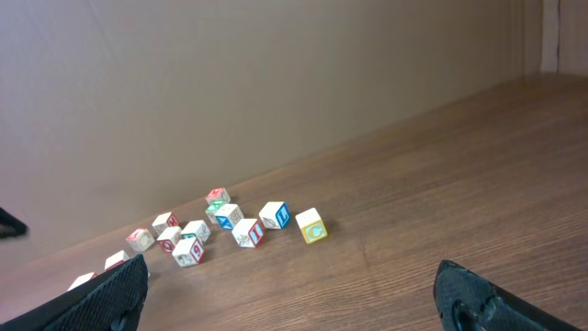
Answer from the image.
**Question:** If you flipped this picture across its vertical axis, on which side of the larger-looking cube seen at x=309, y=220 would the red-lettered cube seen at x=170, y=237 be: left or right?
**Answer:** right

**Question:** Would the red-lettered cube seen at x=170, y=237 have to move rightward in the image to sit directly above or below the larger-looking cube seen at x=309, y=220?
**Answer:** yes

